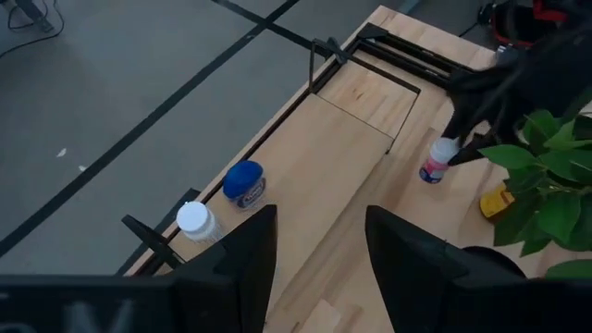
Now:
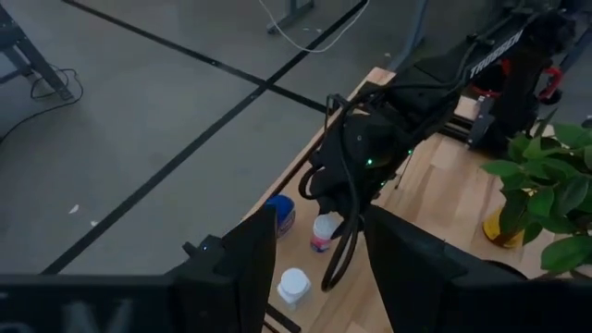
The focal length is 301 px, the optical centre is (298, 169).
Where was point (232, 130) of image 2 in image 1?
[226, 74]
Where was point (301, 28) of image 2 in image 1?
out of view
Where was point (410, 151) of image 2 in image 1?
moved
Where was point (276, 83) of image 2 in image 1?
[275, 22]
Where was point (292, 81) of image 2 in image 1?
[292, 20]
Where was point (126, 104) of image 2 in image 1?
[112, 41]
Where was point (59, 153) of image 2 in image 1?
[43, 92]
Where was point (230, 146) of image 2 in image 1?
[224, 92]
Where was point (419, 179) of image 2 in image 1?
[415, 145]
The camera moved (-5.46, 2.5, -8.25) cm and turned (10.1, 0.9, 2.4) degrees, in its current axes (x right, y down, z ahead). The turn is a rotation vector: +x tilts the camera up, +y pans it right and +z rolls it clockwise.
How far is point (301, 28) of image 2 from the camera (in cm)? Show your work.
In image 1: out of view, so can't triangulate
Depth ≈ 282.7 cm
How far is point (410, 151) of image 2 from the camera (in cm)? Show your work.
In image 1: it moved, so can't triangulate
Depth ≈ 37.4 cm
